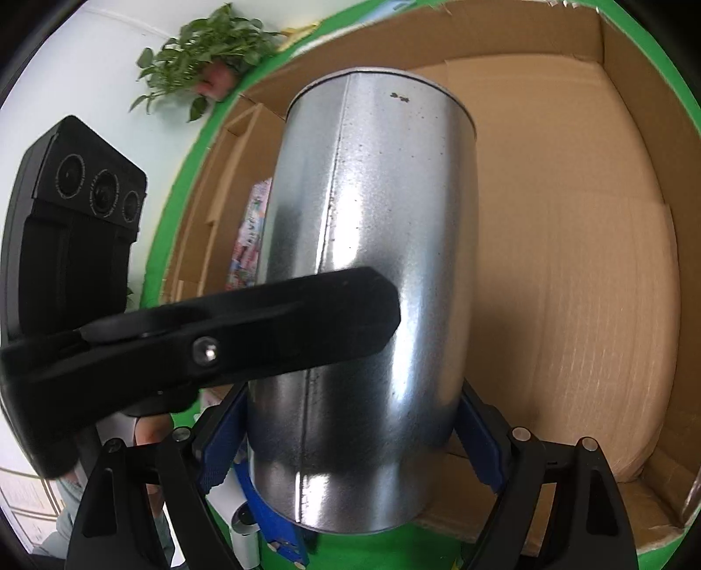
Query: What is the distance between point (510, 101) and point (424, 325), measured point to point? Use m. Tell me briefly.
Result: Approximately 0.220 m.
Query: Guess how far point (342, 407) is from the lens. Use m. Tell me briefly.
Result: Roughly 0.075 m.
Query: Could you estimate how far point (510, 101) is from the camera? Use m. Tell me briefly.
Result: 0.148 m, roughly.
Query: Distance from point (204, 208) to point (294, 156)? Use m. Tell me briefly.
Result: Roughly 0.241 m.
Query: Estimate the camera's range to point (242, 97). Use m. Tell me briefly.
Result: 0.269 m, roughly.
